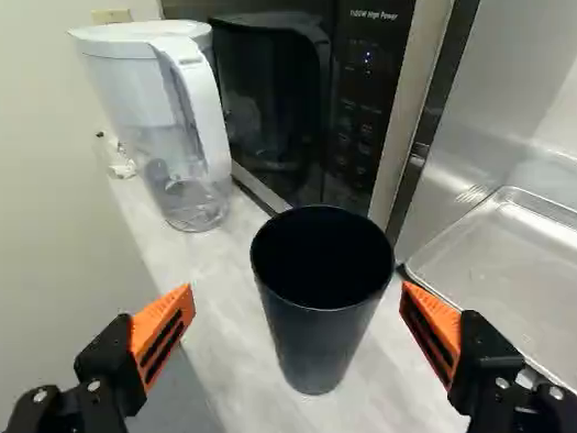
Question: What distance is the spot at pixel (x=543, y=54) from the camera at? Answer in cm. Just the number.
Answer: 25.4

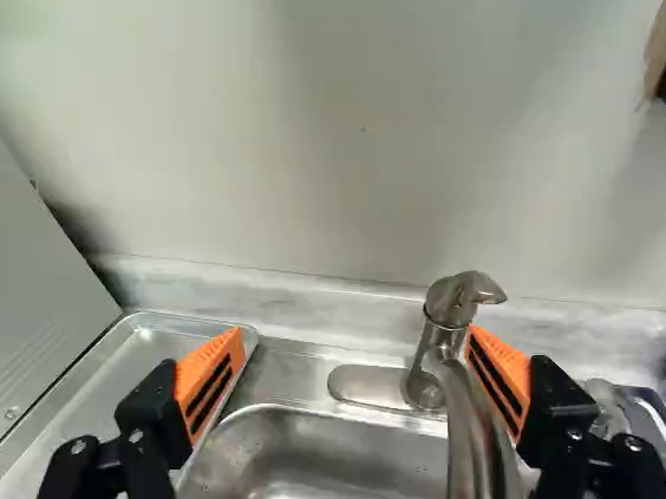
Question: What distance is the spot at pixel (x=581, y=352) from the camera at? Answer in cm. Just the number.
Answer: 35.1

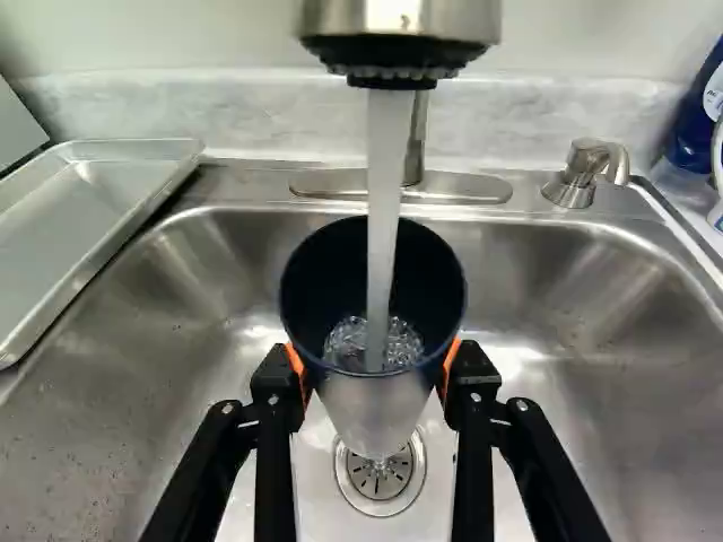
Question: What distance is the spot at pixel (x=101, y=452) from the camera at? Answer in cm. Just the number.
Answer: 23.8

